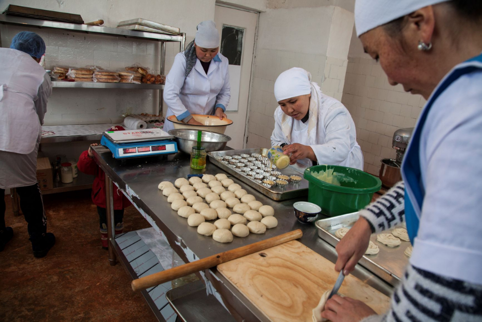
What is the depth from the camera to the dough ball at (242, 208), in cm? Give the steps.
Edge pixels: (232, 208), (250, 208)
Physical size across the view ≈ 8.7 cm
Size in pixels = 250 − 232 = 18 px
Focal length ≈ 320 px
Distance = focal length × physical size ÷ size in pixels = 320 × 8.7 ÷ 18 = 154.7 cm
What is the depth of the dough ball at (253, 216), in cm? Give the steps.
Edge pixels: (243, 215), (261, 215)
Physical size across the view ≈ 8.7 cm
Size in pixels = 261 − 243 = 18 px
Distance = focal length × physical size ÷ size in pixels = 320 × 8.7 ÷ 18 = 154.7 cm
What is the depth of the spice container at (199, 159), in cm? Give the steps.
Edge pixels: (196, 146), (196, 169)
Physical size across the view ≈ 14.9 cm
Size in pixels = 169 − 146 = 23 px
Distance = focal length × physical size ÷ size in pixels = 320 × 14.9 ÷ 23 = 207.3 cm
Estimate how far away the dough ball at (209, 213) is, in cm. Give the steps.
Edge pixels: (199, 213), (217, 213)
Physical size across the view ≈ 8.1 cm
Size in pixels = 217 − 199 = 18 px
Distance = focal length × physical size ÷ size in pixels = 320 × 8.1 ÷ 18 = 144.0 cm
